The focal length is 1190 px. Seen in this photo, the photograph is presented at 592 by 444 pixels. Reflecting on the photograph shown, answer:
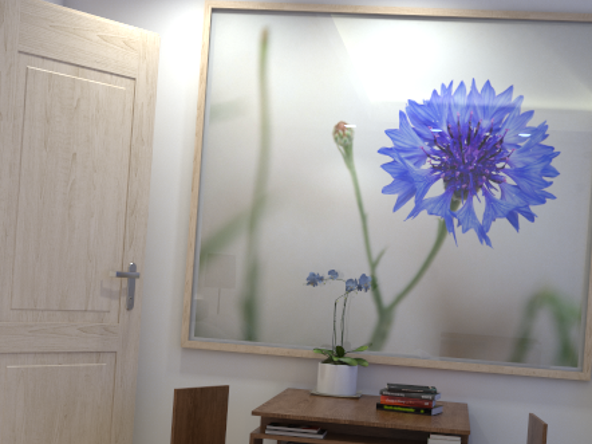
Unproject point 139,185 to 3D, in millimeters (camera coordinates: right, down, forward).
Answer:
(-638, -147, 4847)

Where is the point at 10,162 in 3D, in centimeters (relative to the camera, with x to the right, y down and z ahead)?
(-104, -21, 432)

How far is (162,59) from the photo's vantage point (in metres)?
5.07

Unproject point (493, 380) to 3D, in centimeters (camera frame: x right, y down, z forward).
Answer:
(80, 64, 482)

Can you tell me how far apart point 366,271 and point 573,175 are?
0.92 meters

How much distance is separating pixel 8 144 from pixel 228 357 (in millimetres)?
1317

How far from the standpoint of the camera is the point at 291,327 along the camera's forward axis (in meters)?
4.93

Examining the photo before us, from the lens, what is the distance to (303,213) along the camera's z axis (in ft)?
16.2

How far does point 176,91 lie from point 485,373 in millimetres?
1746

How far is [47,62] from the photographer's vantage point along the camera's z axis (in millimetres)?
4455

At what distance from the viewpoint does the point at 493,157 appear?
15.9 ft

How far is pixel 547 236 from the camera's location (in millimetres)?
4808

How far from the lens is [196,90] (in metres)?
5.04

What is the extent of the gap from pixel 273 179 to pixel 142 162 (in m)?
0.55

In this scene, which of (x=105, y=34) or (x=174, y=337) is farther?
(x=174, y=337)

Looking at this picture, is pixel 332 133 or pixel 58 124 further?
pixel 332 133

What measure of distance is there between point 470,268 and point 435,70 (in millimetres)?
823

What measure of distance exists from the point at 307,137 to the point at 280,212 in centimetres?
33

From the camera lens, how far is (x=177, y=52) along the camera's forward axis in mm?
5058

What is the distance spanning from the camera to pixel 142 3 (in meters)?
5.09

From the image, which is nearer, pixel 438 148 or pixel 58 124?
pixel 58 124
